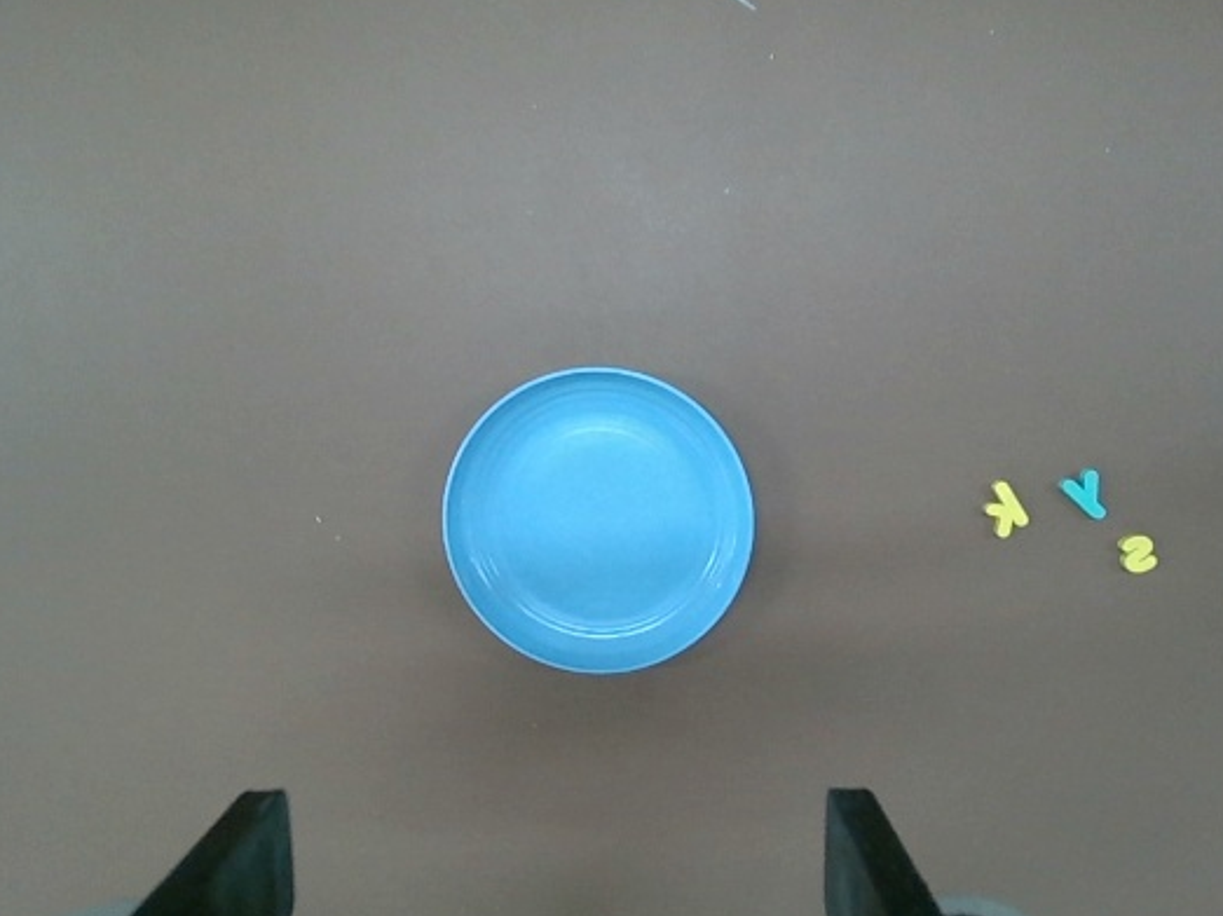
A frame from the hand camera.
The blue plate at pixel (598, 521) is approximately 19.9 centimeters in width.
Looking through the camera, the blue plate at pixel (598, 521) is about 59.6 centimeters away.
